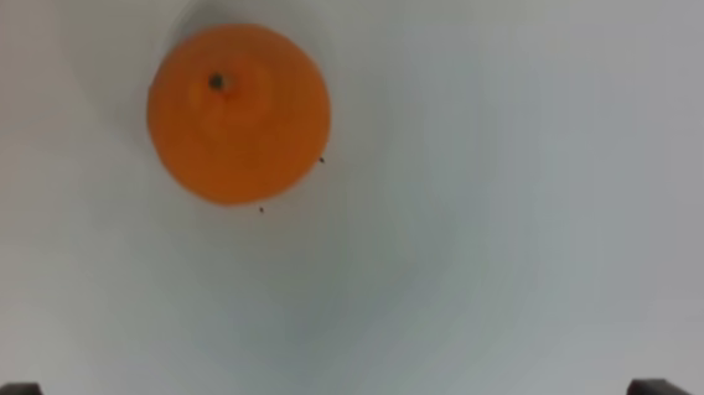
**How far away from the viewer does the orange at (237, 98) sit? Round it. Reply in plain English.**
The distance from the camera to the orange at (237, 98) is 31 centimeters.

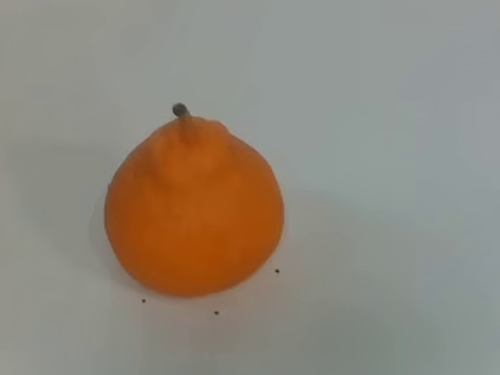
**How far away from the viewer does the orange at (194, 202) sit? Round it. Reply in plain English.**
The distance from the camera to the orange at (194, 202) is 45 centimeters.

